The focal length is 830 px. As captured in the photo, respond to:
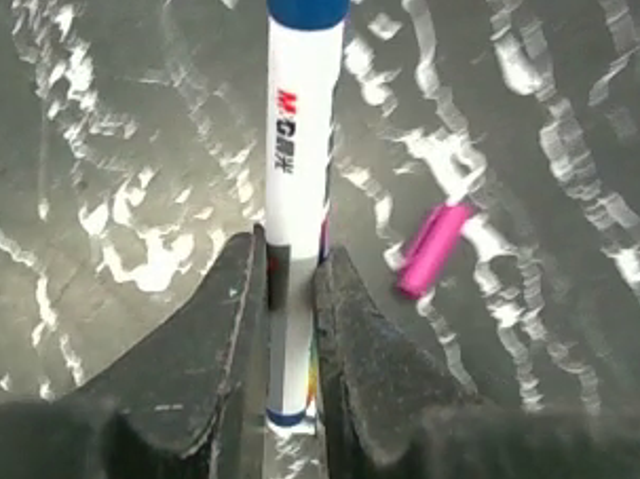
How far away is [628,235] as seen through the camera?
375 millimetres

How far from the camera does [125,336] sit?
1.019 feet

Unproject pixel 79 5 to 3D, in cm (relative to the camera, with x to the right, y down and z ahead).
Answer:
(-9.7, -9.4, 32.3)

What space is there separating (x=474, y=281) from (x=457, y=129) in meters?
0.066

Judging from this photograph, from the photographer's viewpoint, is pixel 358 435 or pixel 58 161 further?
pixel 58 161

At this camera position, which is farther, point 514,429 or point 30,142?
point 30,142

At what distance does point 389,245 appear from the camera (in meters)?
0.343

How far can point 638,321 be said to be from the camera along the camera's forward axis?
0.370 metres

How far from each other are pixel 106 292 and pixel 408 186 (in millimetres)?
130

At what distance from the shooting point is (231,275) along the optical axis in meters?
0.126

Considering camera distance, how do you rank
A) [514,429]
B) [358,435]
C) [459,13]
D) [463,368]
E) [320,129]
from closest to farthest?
[514,429], [358,435], [320,129], [463,368], [459,13]

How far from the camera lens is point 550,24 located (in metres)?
0.380

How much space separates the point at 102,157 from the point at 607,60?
0.774 feet

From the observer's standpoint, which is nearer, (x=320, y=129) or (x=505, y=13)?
(x=320, y=129)

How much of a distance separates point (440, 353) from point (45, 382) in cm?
15.3

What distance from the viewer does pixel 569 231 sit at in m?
0.367

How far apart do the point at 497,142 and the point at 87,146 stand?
6.86 inches

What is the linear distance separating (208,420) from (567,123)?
0.330 m

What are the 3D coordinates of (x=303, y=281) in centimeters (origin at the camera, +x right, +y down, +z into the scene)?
(-0.3, 0.7, 13.6)

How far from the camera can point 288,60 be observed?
0.103 meters

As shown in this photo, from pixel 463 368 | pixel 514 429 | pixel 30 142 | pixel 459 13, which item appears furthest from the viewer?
pixel 459 13

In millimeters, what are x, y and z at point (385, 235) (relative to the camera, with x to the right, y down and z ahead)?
(27, -2, 344)

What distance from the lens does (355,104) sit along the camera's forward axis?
0.349 meters
